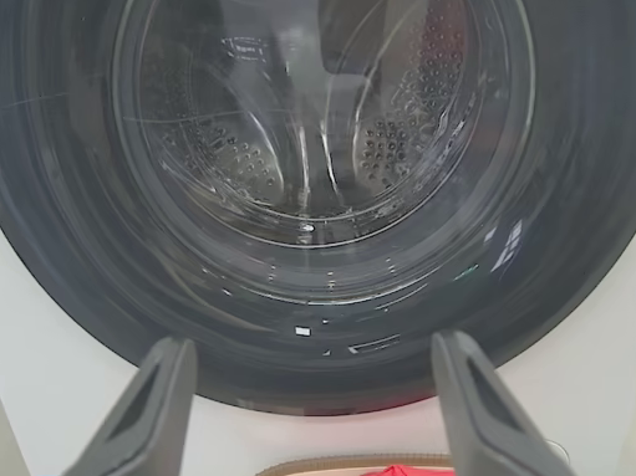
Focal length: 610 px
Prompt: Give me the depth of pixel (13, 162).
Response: 398 mm

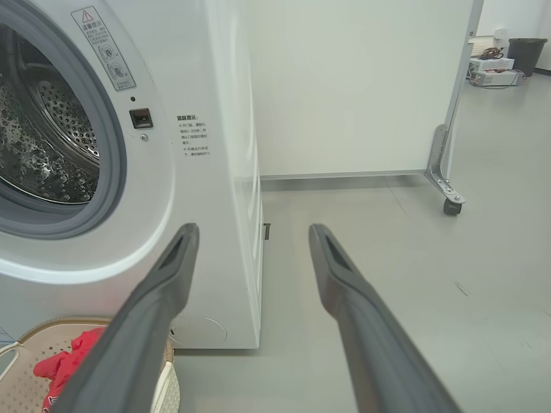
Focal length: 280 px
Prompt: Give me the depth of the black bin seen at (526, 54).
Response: 2430 mm

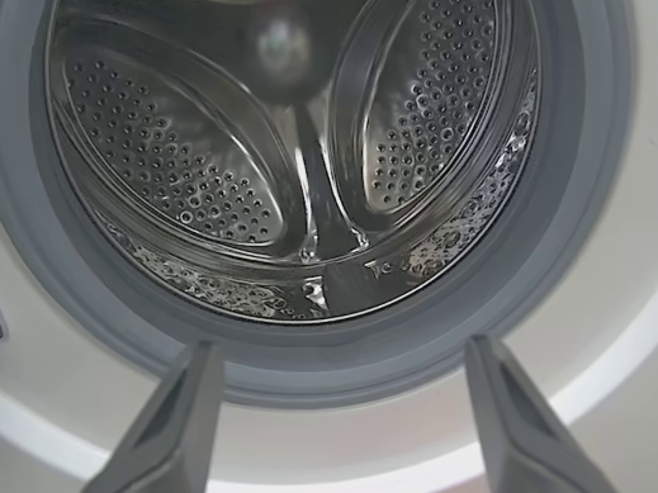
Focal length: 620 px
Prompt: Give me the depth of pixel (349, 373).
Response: 372 mm

